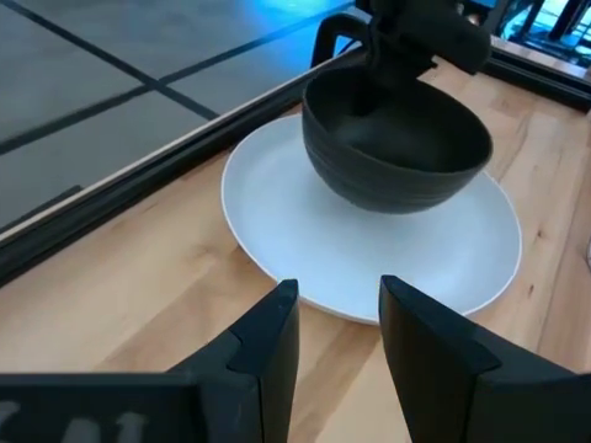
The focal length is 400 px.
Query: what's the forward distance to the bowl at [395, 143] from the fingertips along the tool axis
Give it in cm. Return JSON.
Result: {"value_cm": 25}
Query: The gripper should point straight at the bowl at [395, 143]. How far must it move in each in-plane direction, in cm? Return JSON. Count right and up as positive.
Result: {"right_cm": 7, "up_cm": 0}
